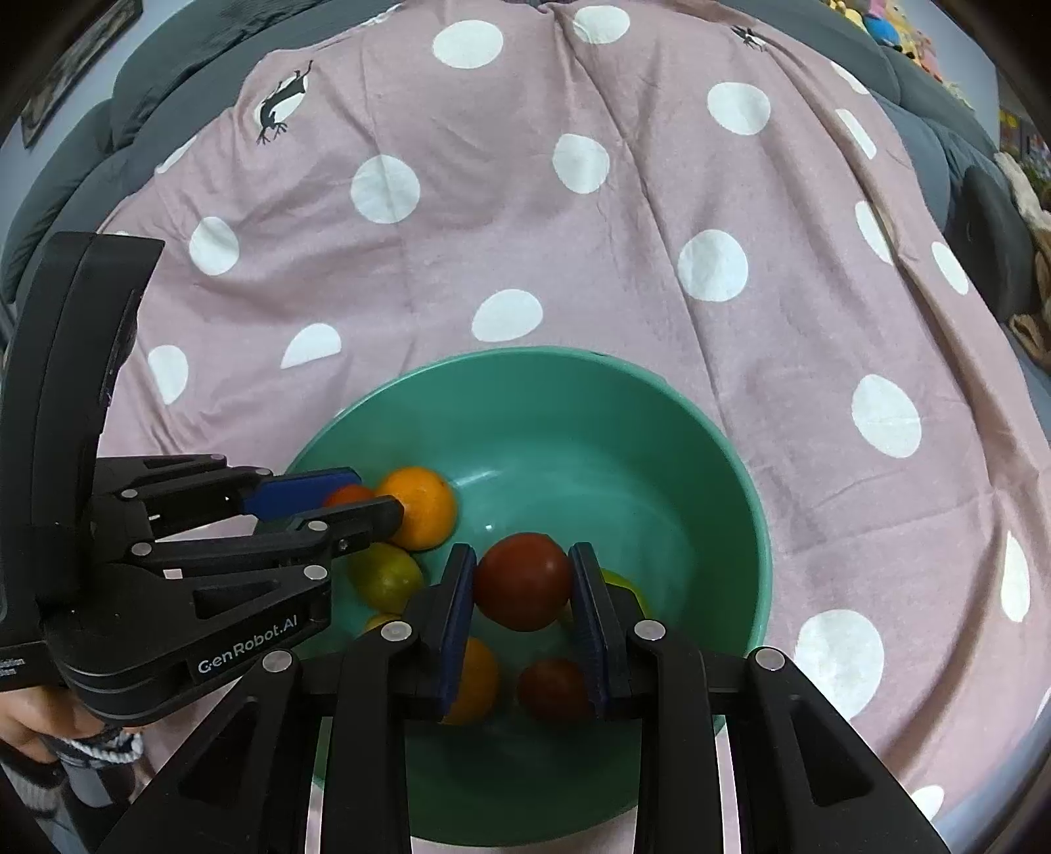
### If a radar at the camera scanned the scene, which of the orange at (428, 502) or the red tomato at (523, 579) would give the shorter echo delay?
the red tomato

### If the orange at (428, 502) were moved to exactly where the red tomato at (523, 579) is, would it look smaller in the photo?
no

